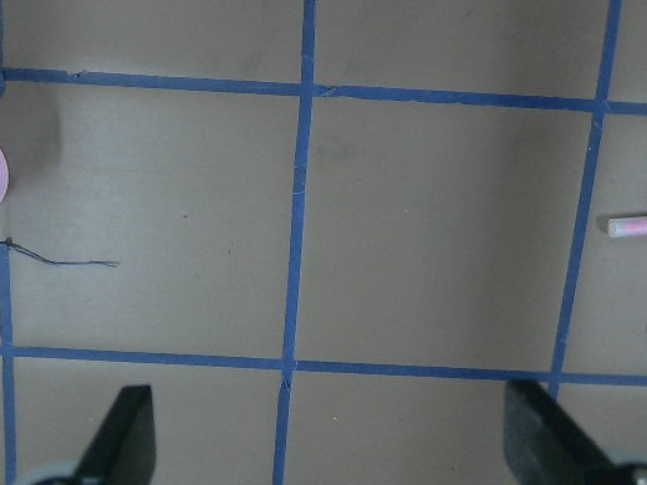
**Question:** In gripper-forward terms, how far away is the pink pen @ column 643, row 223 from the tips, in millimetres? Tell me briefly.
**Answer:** I'd say 320 millimetres.

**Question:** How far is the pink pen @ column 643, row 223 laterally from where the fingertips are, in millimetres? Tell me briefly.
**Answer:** 286 millimetres to the right.

